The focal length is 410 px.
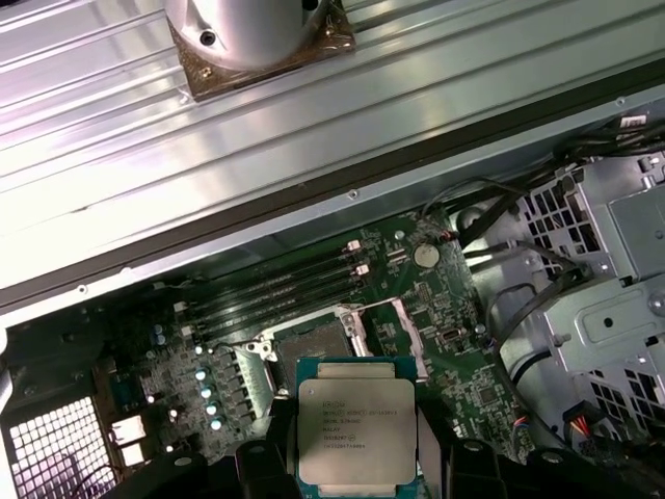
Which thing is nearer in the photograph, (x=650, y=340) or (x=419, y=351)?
(x=650, y=340)

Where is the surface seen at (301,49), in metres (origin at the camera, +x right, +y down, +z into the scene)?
(-0.027, -0.183, 0.365)

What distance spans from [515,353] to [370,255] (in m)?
0.148

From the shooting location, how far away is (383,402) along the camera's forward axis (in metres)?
0.149

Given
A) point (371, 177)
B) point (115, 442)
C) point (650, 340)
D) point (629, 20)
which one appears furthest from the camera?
point (629, 20)

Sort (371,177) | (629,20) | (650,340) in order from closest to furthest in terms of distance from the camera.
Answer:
(371,177) < (650,340) < (629,20)

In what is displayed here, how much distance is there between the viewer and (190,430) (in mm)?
333

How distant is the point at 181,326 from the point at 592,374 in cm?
33.0

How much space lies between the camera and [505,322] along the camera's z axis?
34.6 cm

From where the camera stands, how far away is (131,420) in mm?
307

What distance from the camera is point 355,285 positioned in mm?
338

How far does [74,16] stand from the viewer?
1.262 feet

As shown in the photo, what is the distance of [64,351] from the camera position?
25.4cm

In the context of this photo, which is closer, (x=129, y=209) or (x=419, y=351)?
(x=419, y=351)

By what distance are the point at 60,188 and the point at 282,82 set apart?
0.222 m

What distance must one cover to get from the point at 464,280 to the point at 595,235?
10.2 cm

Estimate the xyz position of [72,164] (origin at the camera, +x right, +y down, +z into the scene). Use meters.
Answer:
(-0.236, -0.082, 0.369)

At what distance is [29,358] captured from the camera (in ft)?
0.735

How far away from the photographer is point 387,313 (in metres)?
0.338

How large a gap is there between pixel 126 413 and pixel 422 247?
0.883 ft

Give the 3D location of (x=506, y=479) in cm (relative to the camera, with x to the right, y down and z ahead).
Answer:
(3.8, 4.9, 8.9)

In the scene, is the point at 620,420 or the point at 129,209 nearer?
the point at 620,420

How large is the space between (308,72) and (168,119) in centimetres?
13.4
